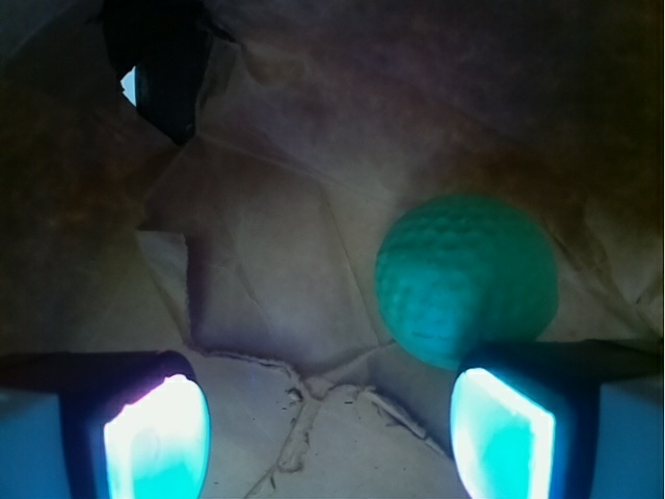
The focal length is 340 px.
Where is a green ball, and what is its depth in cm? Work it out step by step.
Position in the image: (467, 279)
Endpoints: (379, 308), (550, 244)
Size in the image = √((550 - 379)² + (308 - 244)²) = 183 px
Real size ≈ 3.8 cm
Depth = focal length · real size / size in the image = 340 · 3.8 / 183 = 7.1 cm
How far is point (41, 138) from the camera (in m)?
0.074
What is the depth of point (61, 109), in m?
0.075
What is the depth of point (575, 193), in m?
0.081
